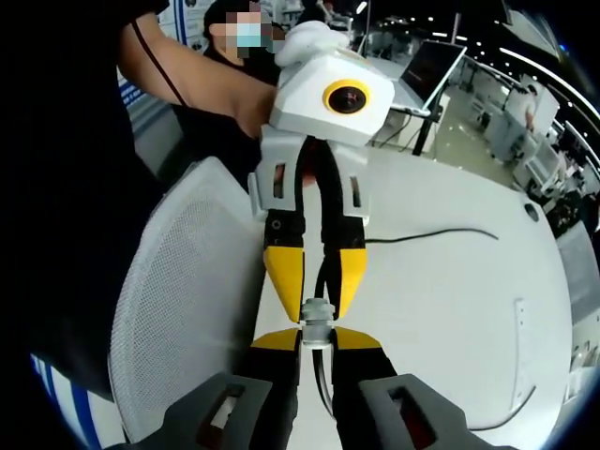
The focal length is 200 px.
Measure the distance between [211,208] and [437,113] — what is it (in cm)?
70.6

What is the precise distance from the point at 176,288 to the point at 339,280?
0.231m

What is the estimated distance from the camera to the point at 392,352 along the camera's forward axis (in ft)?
0.809

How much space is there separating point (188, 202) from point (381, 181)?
0.404 meters

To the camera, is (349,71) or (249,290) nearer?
(349,71)

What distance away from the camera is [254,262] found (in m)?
0.353

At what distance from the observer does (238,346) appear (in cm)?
27.4

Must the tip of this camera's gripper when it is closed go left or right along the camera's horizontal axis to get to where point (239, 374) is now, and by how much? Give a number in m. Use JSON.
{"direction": "left", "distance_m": 0.030}

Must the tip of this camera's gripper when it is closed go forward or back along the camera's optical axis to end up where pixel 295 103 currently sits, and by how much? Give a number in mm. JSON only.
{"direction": "back", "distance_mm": 28}

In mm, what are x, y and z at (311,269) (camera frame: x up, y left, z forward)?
(-60, -4, 325)

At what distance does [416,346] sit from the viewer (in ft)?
0.811

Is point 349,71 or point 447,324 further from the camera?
point 447,324

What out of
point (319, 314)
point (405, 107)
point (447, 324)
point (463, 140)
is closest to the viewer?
point (319, 314)

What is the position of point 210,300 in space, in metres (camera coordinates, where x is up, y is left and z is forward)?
(-0.104, 0.153, 0.268)

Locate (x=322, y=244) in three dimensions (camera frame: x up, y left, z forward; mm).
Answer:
(-20, -23, 351)

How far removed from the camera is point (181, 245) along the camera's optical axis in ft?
0.776

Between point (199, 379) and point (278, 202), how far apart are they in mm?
279

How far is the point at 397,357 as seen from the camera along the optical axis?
0.240m

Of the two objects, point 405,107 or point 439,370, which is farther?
point 405,107

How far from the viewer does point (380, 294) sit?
0.981ft

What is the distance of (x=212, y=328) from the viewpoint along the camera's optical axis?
258 mm

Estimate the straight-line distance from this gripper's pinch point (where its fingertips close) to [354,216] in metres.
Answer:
0.078

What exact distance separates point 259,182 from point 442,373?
38.3 cm

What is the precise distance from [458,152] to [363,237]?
290.6 cm

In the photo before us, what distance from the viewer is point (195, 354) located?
21.1cm

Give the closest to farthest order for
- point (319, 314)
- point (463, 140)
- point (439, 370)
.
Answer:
point (319, 314)
point (439, 370)
point (463, 140)

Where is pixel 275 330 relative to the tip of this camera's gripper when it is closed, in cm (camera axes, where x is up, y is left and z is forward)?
(-8.4, 5.5, 14.4)
